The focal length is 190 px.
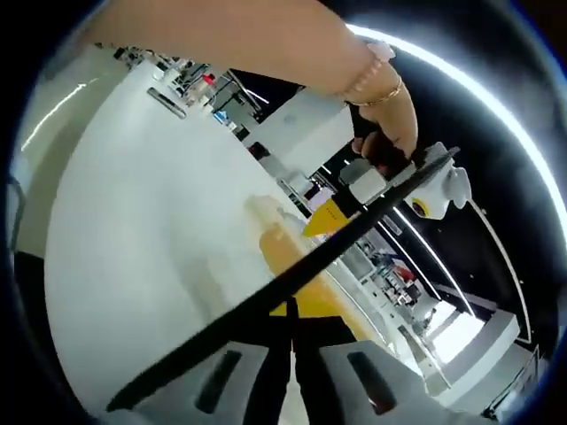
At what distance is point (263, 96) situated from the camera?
12.141 feet

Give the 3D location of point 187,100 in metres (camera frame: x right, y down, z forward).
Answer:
(-0.476, -0.513, 0.617)

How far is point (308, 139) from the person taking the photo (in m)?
2.856

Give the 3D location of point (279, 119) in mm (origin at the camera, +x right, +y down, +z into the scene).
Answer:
(-268, -1767, 3139)

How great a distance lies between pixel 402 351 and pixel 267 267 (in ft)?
2.403

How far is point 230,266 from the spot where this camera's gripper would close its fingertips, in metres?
0.097

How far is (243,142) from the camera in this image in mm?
3292

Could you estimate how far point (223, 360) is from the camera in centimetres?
4.6

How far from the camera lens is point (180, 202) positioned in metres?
0.184

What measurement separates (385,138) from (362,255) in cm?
214.8

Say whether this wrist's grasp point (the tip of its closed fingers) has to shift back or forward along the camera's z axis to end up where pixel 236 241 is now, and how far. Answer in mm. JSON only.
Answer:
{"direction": "forward", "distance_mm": 112}

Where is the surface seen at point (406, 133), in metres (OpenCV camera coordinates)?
(0.098, -0.072, 0.131)

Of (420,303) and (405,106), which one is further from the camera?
(420,303)

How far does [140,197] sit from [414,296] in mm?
5396

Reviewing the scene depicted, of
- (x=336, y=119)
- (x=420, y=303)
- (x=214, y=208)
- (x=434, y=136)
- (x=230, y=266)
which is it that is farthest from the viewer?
(x=420, y=303)

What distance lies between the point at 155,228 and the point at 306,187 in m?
2.826

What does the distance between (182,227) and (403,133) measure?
222mm

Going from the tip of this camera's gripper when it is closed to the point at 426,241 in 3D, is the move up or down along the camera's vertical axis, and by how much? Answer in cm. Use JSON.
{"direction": "down", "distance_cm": 57.3}

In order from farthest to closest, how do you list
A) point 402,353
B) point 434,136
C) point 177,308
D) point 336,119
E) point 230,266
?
point 336,119
point 434,136
point 402,353
point 230,266
point 177,308

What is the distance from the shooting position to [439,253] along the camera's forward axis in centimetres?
347.5

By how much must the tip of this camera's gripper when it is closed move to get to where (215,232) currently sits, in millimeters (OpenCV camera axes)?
(-105, -35, 82)

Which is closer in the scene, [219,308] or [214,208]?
[219,308]

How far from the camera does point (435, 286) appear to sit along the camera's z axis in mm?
4047

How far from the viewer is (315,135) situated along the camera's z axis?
2879mm

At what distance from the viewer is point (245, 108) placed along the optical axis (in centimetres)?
434.9

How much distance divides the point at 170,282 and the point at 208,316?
36 mm

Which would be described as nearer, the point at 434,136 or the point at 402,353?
the point at 402,353
